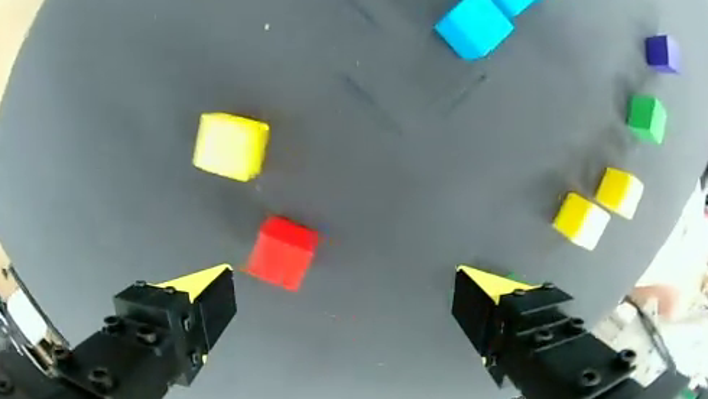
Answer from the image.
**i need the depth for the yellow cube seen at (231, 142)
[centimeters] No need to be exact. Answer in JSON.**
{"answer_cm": 16}

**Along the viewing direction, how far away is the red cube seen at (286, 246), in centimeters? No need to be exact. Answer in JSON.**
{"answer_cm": 17}

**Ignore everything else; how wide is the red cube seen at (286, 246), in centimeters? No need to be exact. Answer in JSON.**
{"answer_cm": 3}

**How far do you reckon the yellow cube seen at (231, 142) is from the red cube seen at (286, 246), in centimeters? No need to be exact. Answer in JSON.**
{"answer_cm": 7}

